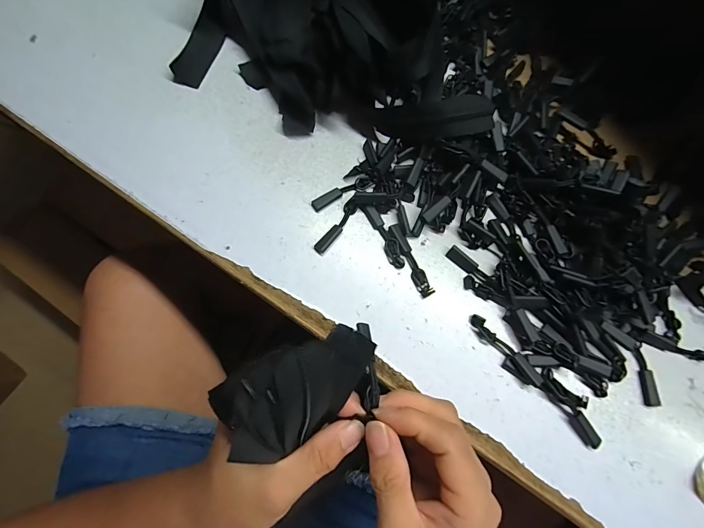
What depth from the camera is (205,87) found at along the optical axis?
0.292m

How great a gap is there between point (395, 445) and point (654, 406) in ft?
0.624

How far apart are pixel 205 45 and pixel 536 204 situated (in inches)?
12.01

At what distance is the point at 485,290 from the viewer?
0.249 m

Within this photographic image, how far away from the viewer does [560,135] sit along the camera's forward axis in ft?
0.927

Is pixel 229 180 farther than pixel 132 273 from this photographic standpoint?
No

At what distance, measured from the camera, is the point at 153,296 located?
0.387 metres

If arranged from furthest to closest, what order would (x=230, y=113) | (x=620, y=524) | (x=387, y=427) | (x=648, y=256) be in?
(x=230, y=113) → (x=648, y=256) → (x=620, y=524) → (x=387, y=427)

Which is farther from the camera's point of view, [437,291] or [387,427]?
[437,291]

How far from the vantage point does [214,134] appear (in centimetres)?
27.8

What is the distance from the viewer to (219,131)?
279 mm

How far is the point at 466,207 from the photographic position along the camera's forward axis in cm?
26.9

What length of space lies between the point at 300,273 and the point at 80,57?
267 millimetres

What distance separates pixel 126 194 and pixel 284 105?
0.460ft

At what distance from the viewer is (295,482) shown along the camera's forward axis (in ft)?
0.576

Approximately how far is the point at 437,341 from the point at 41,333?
3.911 ft

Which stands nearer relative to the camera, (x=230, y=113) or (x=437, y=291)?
(x=437, y=291)

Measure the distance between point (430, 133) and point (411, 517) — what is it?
0.240 m

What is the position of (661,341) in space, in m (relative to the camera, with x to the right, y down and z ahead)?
(0.220, 0.055, 0.247)

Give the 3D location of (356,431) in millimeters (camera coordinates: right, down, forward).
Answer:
(3, 92, 191)

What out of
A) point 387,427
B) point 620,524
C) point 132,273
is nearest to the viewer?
point 387,427

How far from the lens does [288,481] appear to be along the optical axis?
0.175 meters

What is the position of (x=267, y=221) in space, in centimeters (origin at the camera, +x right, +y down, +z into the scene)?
(-6.4, -3.2, 26.2)
